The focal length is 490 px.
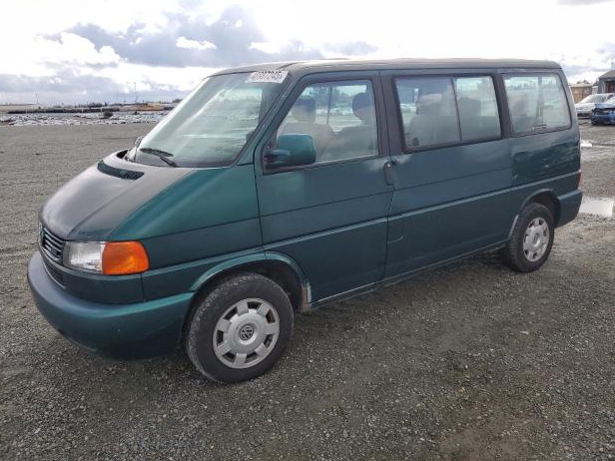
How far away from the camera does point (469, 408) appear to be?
118 inches

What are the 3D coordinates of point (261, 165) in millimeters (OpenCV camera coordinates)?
(-293, -414, 3095)

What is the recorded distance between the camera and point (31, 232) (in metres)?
6.69

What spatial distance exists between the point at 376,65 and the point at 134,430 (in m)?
2.95

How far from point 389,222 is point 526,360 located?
138 centimetres

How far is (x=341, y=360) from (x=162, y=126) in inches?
89.7

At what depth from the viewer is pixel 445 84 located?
402 centimetres

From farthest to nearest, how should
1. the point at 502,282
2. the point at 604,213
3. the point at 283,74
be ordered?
the point at 604,213 → the point at 502,282 → the point at 283,74

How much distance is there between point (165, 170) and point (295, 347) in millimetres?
1635

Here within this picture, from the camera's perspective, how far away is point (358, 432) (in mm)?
2810

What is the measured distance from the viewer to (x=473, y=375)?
3316 millimetres

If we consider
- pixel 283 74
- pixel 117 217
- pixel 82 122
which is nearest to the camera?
pixel 117 217

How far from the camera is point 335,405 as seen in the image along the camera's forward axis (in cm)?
305

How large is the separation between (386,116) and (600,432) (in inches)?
94.9

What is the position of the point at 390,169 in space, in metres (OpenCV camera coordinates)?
(0.62, -0.46, 3.64)

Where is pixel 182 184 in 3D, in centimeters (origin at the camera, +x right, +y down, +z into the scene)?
(-75, -28, 292)

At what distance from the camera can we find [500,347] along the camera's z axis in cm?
366

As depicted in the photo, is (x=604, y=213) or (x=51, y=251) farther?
(x=604, y=213)

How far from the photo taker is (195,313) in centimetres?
304

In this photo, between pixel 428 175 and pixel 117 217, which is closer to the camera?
pixel 117 217

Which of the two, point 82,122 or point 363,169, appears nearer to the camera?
point 363,169

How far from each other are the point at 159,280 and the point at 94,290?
0.37 meters

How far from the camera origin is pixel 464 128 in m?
4.12
